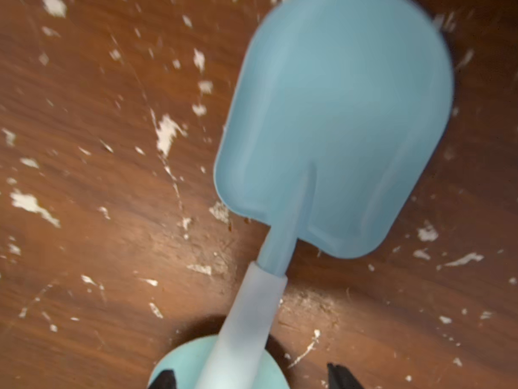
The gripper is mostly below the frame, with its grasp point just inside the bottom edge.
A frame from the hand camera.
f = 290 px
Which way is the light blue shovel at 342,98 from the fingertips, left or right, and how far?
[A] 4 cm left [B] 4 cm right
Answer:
B
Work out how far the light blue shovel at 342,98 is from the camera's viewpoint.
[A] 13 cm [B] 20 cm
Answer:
A
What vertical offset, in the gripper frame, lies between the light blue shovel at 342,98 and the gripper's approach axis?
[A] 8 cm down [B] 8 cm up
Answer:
B
